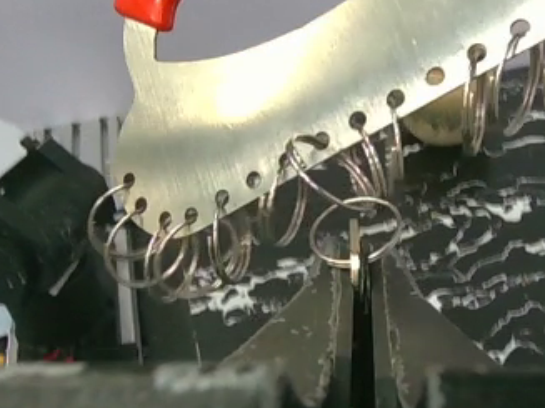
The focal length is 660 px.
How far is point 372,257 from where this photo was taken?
11.9cm

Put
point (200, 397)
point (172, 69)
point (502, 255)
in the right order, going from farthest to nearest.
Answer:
point (502, 255)
point (172, 69)
point (200, 397)

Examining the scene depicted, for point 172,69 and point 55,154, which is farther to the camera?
point 55,154

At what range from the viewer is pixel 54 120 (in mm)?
754

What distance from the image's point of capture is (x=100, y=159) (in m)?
0.702

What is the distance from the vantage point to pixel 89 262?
46.7 centimetres

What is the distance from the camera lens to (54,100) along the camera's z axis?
74.0 cm

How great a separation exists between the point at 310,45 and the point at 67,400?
130mm

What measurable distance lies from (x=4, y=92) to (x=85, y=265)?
342 mm

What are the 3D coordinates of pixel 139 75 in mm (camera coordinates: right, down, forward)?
(-36, -36, 187)

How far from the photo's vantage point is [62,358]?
48.8cm

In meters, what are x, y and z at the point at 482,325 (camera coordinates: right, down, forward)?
(0.155, 0.090, 0.471)

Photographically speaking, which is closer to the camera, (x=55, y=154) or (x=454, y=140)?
(x=55, y=154)

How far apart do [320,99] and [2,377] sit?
123mm

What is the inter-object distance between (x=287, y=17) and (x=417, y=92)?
0.612m

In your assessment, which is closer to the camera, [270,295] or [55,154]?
[55,154]

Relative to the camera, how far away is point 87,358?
1.620 feet

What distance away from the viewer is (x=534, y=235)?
535 millimetres

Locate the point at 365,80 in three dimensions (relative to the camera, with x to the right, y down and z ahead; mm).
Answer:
(22, -28, 148)

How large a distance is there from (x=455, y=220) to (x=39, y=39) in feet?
1.496

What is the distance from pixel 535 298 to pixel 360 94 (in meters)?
0.392

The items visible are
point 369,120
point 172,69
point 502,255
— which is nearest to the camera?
point 369,120

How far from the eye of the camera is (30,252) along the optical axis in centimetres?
41.8
